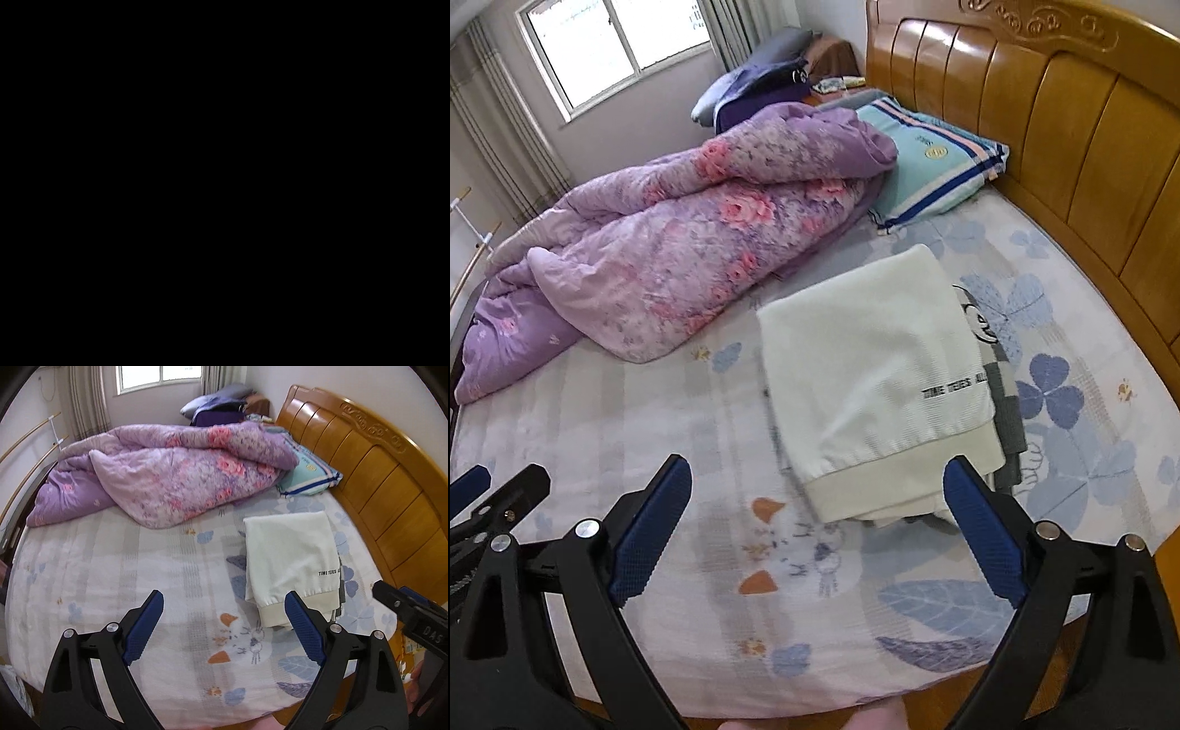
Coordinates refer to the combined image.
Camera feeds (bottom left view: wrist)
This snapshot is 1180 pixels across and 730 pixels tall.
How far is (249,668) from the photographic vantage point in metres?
0.40

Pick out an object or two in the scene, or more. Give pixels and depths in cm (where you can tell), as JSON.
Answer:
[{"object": "bed", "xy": [111, 568], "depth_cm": 52.5}, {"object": "folded white garment", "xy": [291, 556], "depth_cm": 44.3}, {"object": "purple quilt", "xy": [173, 477], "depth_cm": 63.4}, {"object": "wooden headboard", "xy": [377, 483]}]

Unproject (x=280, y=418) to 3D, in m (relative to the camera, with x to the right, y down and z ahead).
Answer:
(0.490, -1.131, 1.148)

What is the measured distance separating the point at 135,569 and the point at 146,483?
35.5 centimetres

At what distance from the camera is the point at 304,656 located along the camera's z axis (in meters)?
0.42

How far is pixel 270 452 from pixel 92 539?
833 mm

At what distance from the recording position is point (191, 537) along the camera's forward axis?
2.076 ft

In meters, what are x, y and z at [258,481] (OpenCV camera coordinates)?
(0.140, -0.274, 0.678)

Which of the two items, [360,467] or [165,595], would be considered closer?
[165,595]

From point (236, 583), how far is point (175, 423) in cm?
285.6

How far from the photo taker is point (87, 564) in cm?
51.7

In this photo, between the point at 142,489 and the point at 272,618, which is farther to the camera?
the point at 142,489

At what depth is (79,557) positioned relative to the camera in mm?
527

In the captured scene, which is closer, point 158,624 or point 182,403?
point 158,624

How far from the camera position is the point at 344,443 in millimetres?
663

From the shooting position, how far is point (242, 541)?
0.64m

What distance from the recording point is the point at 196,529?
2.153 feet

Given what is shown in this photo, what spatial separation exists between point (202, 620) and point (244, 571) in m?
0.21
